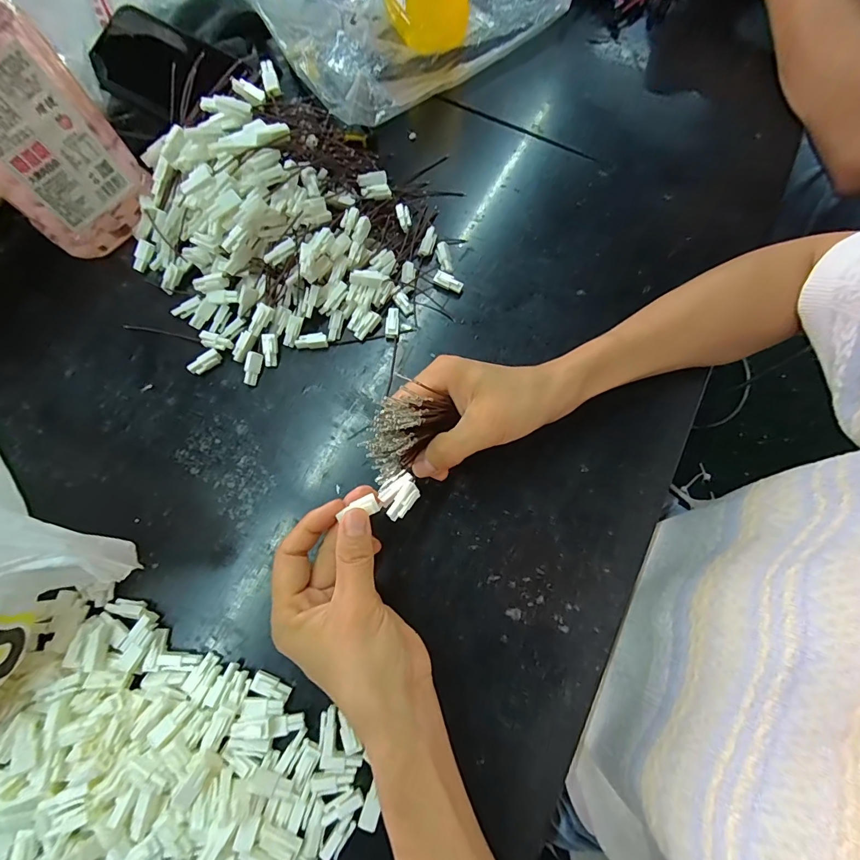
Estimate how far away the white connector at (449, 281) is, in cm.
35.1
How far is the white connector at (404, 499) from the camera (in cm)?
25.7
